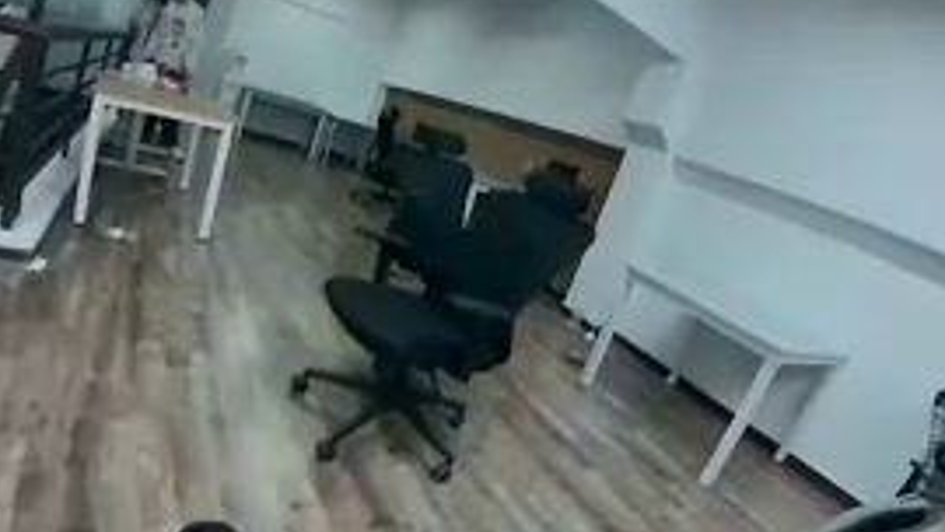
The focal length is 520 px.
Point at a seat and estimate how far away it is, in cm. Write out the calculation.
Pixel: (488, 271)
Endpoints: (359, 429), (499, 194)
Size in pixels = sqrt((499 - 359)**2 + (429 - 194)**2) = 274 px
True size ~ 102.8 cm
Distance from the camera = focal length * true size / size in pixels = 520 * 102.8 / 274 = 195.1 cm
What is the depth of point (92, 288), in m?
1.864
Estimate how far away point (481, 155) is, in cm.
527.5
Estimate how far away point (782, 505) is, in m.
2.292
